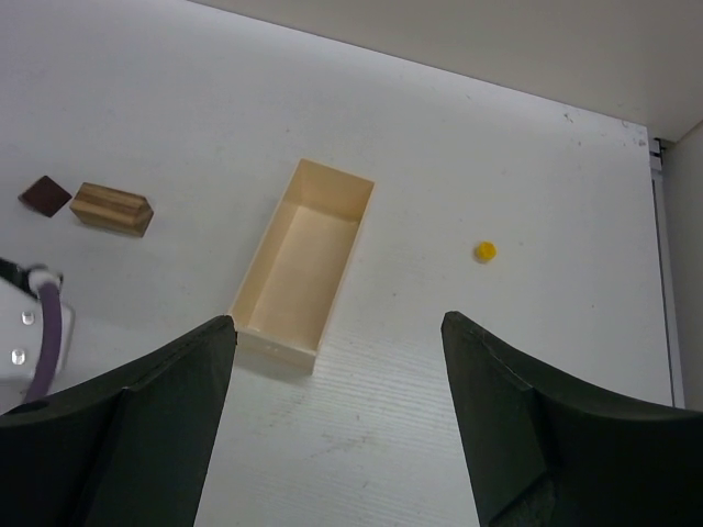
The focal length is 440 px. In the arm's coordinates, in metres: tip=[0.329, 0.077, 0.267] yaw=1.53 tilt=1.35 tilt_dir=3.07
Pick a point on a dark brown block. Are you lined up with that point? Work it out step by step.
Dark brown block: at (45, 197)
Spot straight below the gripper: (313, 422)
Offset right in the picture ~ -0.260 m
Offset up in the picture ~ 0.195 m
Picture right, in the arm's axes = (cos(yaw), sin(yaw)) = (cos(1.53), sin(1.53)) = (0.041, 0.999)
Picture up, in the arm's axes = (-sin(yaw), cos(yaw)) = (-0.999, 0.041)
Move = offset right * picture right + offset up * picture up = -0.260 * (0.041, 0.999) + 0.195 * (-0.999, 0.041) = (-0.205, -0.252) m
Goal = tip + move = (0.329, 0.077) + (-0.205, -0.252) = (0.124, -0.175) m
Length of the move = sqrt((-0.205)**2 + (-0.252)**2) = 0.325 m
Lined up (within 0.02 m)? 0.325 >= 0.02, so no
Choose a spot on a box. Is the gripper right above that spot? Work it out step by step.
Box: at (283, 302)
Spot straight below the gripper: (313, 422)
Offset right in the picture ~ -0.030 m
Offset up in the picture ~ 0.104 m
Picture right, in the arm's axes = (cos(yaw), sin(yaw)) = (cos(1.53), sin(1.53)) = (0.041, 0.999)
Picture up, in the arm's axes = (-sin(yaw), cos(yaw)) = (-0.999, 0.041)
Move = offset right * picture right + offset up * picture up = -0.030 * (0.041, 0.999) + 0.104 * (-0.999, 0.041) = (-0.105, -0.026) m
Goal = tip + move = (0.329, 0.077) + (-0.105, -0.026) = (0.224, 0.051) m
Length of the move = sqrt((-0.105)**2 + (-0.026)**2) = 0.108 m
Lined up (within 0.02 m)? 0.108 >= 0.02, so no
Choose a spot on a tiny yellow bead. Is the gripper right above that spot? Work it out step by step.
Tiny yellow bead: at (487, 251)
Spot straight below the gripper: (313, 422)
Offset right in the picture ~ 0.170 m
Offset up in the picture ~ 0.164 m
Picture right, in the arm's axes = (cos(yaw), sin(yaw)) = (cos(1.53), sin(1.53)) = (0.041, 0.999)
Picture up, in the arm's axes = (-sin(yaw), cos(yaw)) = (-0.999, 0.041)
Move = offset right * picture right + offset up * picture up = 0.170 * (0.041, 0.999) + 0.164 * (-0.999, 0.041) = (-0.157, 0.177) m
Goal = tip + move = (0.329, 0.077) + (-0.157, 0.177) = (0.172, 0.254) m
Length of the move = sqrt((-0.157)**2 + 0.177**2) = 0.237 m
Lined up (within 0.02 m)? 0.237 >= 0.02, so no
